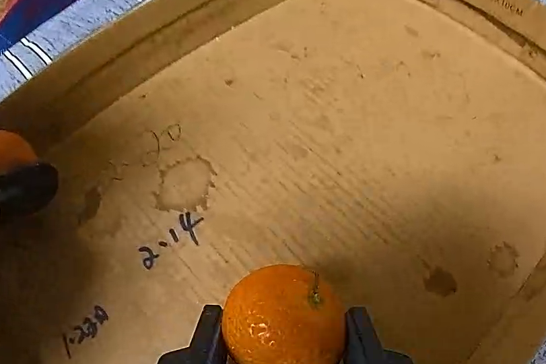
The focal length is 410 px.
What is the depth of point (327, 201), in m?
0.155
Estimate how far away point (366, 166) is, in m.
0.162
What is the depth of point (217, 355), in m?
0.097
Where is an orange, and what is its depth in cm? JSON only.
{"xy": [285, 333], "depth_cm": 10.0}
